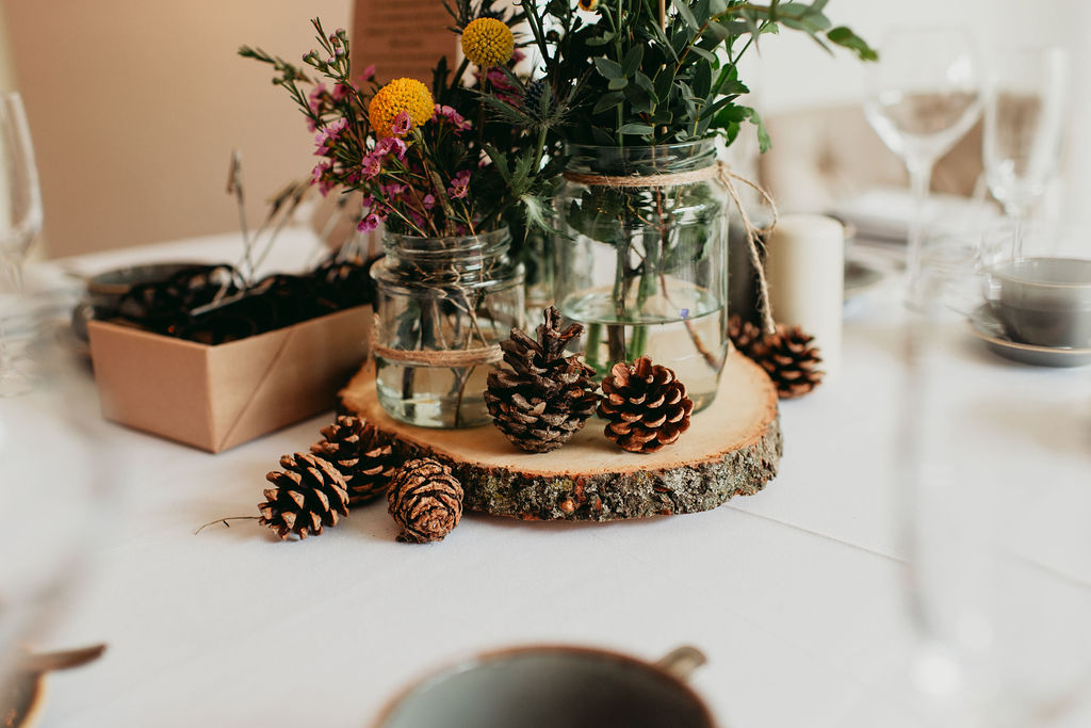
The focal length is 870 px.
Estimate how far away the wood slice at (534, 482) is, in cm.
56.2
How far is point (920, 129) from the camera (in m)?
1.101
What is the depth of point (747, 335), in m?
0.799
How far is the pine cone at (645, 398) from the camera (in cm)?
57.7
